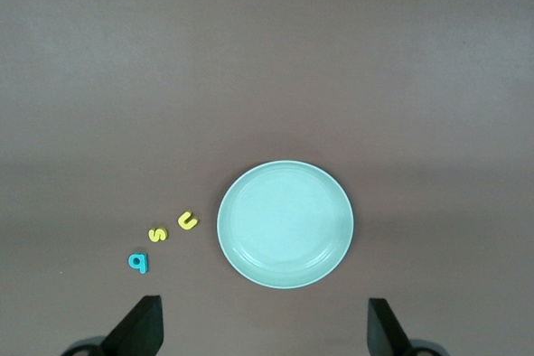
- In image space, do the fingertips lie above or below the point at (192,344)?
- above
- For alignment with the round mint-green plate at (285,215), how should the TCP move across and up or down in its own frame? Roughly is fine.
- 1 centimetre to the right and 4 centimetres down
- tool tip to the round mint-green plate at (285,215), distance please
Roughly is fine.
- 36 centimetres
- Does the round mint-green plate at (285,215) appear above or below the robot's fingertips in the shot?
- above
